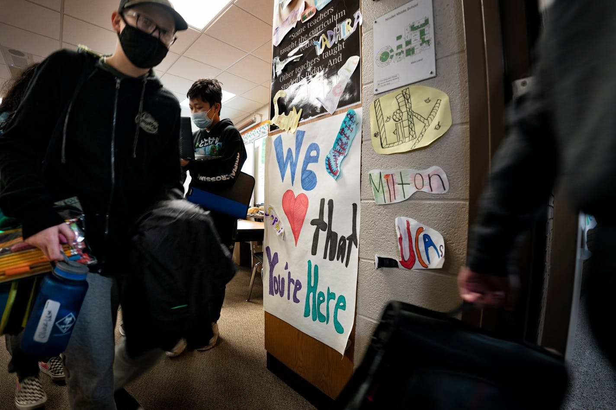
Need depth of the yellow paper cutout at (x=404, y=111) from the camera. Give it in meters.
0.902 m
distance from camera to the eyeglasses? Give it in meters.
0.856 m
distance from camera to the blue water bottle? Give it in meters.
0.638 m
